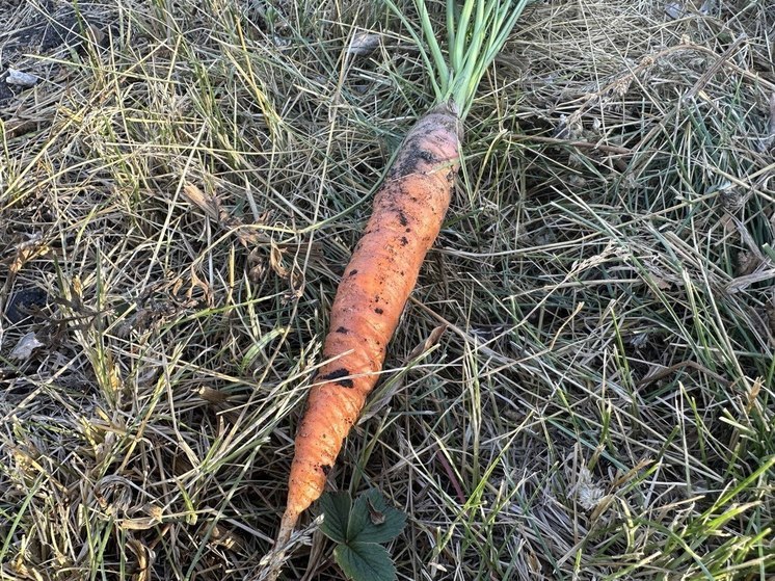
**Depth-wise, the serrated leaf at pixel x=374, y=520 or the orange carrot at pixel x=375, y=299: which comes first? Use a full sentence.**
The serrated leaf at pixel x=374, y=520 and the orange carrot at pixel x=375, y=299 differ in depth, and the closer of them is the serrated leaf.

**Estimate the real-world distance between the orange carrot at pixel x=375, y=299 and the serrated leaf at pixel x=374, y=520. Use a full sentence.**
A straight line from the orange carrot at pixel x=375, y=299 to the serrated leaf at pixel x=374, y=520 would be 10.7 cm long.

